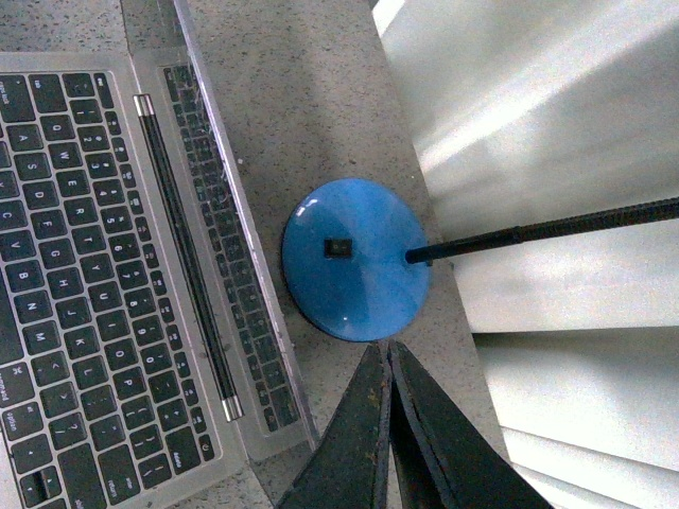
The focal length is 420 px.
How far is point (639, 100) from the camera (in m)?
0.252
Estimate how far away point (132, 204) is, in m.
0.284
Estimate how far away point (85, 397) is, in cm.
25.2
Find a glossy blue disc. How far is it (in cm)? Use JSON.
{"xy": [362, 297], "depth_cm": 34.1}
